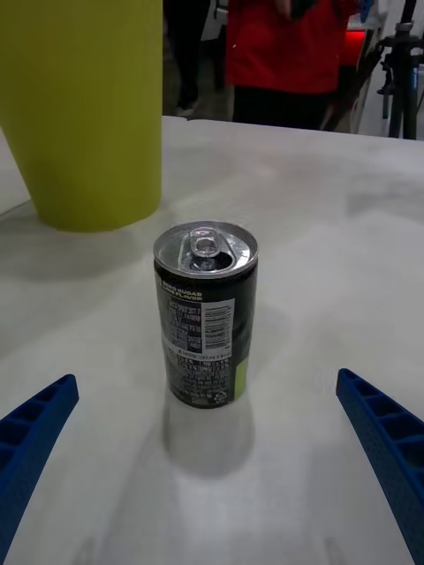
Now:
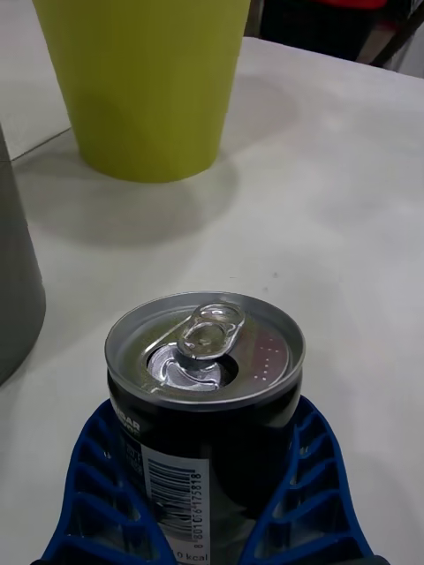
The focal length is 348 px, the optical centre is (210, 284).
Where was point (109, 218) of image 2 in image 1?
[59, 261]
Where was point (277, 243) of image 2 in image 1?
hidden
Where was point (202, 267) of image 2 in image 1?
[138, 289]
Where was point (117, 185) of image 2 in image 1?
[69, 236]
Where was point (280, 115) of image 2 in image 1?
[219, 170]
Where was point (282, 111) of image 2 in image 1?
[221, 167]
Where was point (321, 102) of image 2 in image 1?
[256, 157]
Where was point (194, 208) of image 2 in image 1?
[136, 246]
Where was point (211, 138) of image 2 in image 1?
[148, 188]
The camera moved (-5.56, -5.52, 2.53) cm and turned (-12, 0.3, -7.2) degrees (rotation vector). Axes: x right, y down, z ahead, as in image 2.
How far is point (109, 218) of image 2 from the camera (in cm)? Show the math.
In image 1: (59, 261)
Lens distortion: small
With the camera's turn undone = (59, 261) rotated by (12, -0.3, 7.2) degrees = (59, 166)
Parallax in y = 166 - 218 = -52 px
Pixels from centre = 166 - 284 = -118 px
Depth = (focal length * move down - pixels from centre * move ahead) / parallax = (348 * (-5.52) - (-118) * 2.53) / (-52) = (-1920.96 - (-298.54)) / (-52) = -1622.42 / (-52) = 31.2 cm
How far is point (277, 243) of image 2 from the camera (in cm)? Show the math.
In image 1: hidden, so can't triangulate
Estimated depth ~ 30.6 cm
